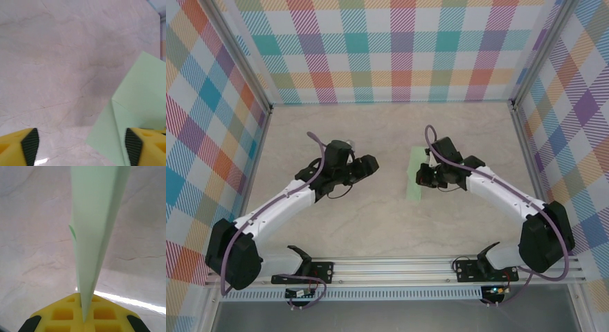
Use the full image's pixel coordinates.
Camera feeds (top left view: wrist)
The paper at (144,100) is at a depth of 22 cm.
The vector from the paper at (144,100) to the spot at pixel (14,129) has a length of 21 cm.
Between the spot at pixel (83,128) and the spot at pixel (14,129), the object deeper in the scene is the spot at pixel (83,128).
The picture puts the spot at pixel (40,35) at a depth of 25 cm.
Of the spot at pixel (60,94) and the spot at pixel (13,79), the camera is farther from the spot at pixel (60,94).
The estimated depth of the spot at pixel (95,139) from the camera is 24 cm.
